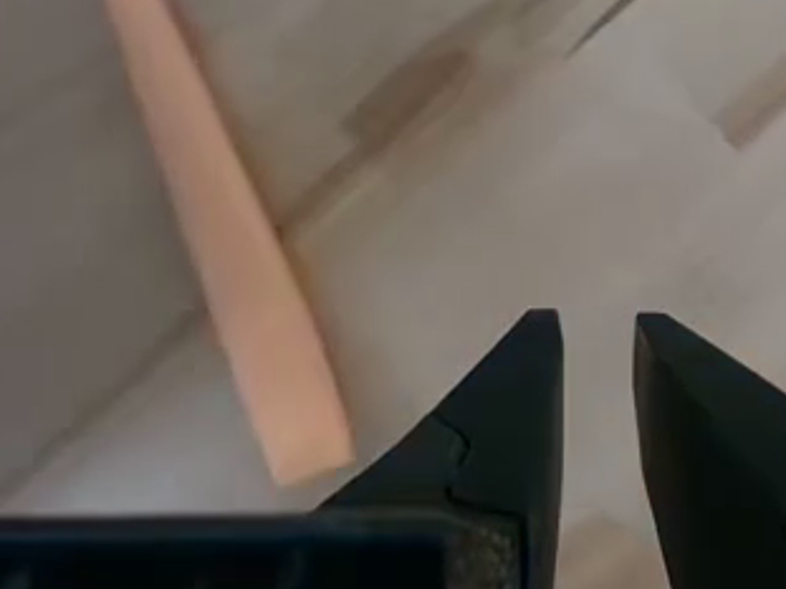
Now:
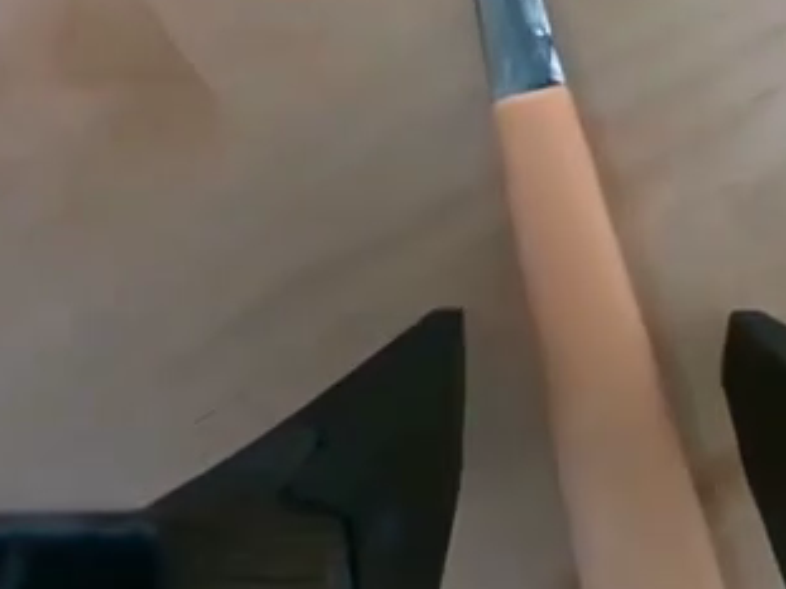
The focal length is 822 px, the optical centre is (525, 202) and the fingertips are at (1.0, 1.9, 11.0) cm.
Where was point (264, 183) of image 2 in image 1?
out of view
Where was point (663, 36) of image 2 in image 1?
out of view
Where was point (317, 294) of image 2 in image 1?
[1, 128]
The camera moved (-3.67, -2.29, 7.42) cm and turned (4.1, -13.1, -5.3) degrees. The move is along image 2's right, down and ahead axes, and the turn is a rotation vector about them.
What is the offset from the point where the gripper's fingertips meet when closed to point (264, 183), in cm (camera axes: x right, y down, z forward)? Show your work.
Same point in image 1: out of view, so can't triangulate
Estimated depth ≈ 11.3 cm
Right of the camera = (x - centre x) × depth / focal length = (264 - 525) × 11.3 / 822 = -3.6 cm
Down from the camera = (y - centre y) × depth / focal length = (183 - 202) × 11.3 / 822 = -0.3 cm
Offset = (right, down, depth) - fingertips = (-3.6, -0.3, 11.3) - (1.0, 1.9, 11.0) = (-4.6, -2.2, 0.3) cm
Between the fingers? no
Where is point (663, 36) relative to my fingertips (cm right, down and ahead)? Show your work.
Same point in image 1: out of view, so can't triangulate
Estimated depth ≈ 10.6 cm
Right of the camera = (x - centre x) × depth / focal length = (663 - 525) × 10.6 / 822 = 1.8 cm
Down from the camera = (y - centre y) × depth / focal length = (36 - 202) × 10.6 / 822 = -2.1 cm
Offset = (right, down, depth) - fingertips = (1.8, -2.1, 10.6) - (1.0, 1.9, 11.0) = (0.8, -4.0, -0.4) cm
Between the fingers? no
